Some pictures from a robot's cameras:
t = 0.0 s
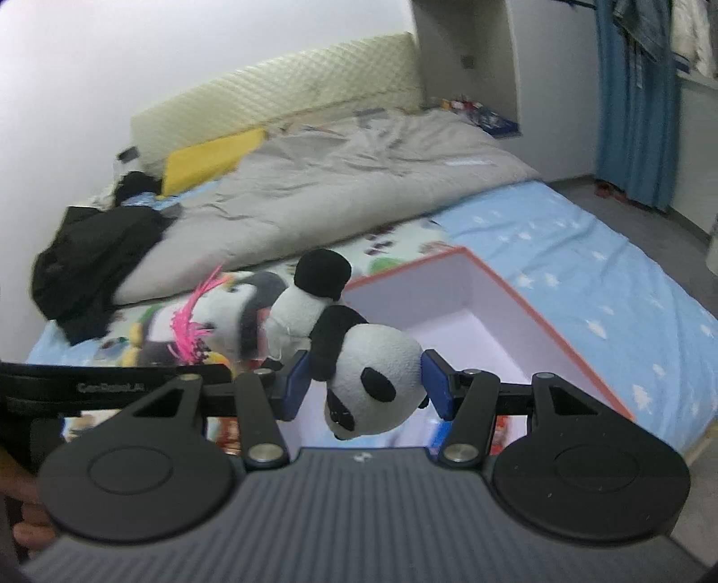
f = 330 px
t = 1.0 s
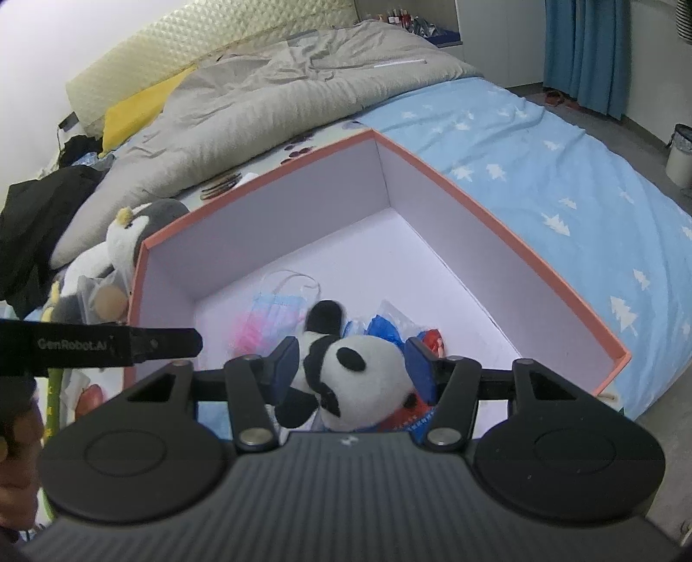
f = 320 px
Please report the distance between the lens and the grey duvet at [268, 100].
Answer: 602 mm.
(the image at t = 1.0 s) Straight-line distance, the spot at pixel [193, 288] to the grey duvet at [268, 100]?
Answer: 441 mm.
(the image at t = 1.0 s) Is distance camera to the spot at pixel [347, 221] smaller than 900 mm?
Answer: Yes.
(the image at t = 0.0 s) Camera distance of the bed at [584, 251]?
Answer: 579 mm.
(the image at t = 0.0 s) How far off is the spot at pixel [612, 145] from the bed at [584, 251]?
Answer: 1860 mm.
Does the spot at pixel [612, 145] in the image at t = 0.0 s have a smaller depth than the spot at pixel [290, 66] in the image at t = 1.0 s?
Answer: No.
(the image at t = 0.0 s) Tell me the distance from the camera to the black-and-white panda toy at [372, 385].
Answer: 133 mm.
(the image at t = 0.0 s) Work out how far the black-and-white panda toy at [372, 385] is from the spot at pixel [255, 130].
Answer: 1960 mm.
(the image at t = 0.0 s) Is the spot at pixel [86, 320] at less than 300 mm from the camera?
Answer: No.
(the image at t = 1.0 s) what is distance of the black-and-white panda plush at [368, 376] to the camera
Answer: 135 mm.
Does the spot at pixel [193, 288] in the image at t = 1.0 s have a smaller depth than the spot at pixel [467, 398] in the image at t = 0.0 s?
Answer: No.
